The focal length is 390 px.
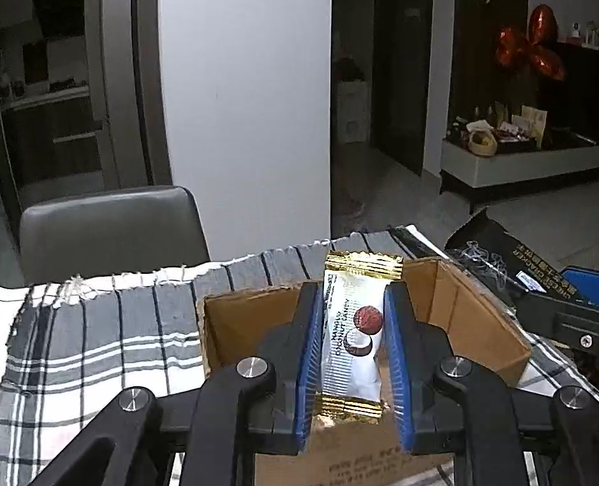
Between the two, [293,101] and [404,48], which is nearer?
[293,101]

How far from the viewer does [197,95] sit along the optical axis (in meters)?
1.216

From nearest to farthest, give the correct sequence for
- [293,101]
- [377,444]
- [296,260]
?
1. [377,444]
2. [296,260]
3. [293,101]

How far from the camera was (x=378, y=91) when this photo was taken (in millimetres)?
3266

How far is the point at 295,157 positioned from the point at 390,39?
2115 millimetres

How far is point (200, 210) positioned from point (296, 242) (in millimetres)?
419

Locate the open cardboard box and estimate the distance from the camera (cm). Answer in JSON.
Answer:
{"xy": [476, 322], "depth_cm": 32.3}

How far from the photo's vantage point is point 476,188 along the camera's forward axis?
7.582 feet

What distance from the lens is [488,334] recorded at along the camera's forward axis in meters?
0.304

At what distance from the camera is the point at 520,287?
150mm

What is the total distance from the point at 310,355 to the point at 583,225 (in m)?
2.652

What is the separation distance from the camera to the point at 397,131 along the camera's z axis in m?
3.088

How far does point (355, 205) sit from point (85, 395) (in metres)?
1.632

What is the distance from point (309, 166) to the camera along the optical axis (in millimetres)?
1461

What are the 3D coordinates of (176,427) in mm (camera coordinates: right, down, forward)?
(-26, 38, 72)

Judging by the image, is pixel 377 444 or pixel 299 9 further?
pixel 299 9

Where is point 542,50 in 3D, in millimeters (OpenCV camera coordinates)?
(1605, -1263, 2014)

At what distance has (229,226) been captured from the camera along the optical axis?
149.2 centimetres
